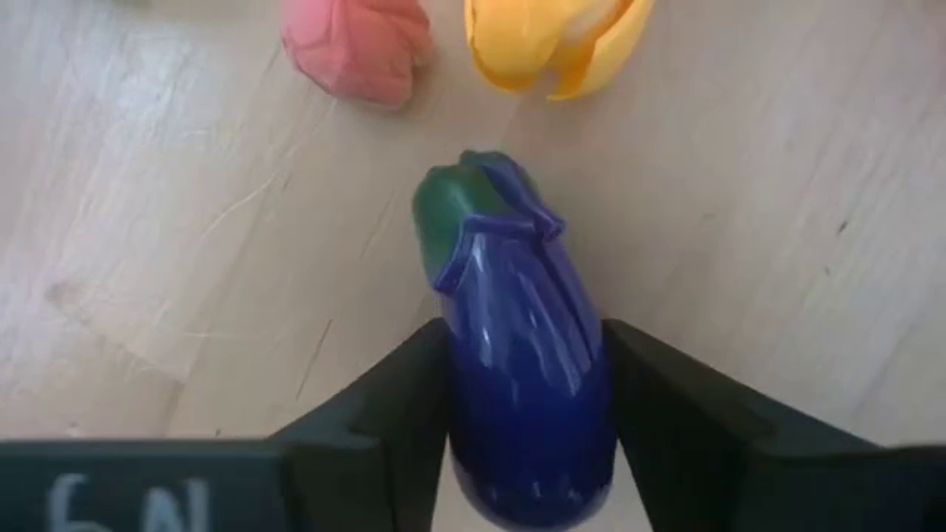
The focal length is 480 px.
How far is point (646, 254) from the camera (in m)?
0.10
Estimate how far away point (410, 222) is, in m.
0.11
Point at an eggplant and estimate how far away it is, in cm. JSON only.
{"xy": [516, 368], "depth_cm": 8.1}
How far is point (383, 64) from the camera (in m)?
0.09
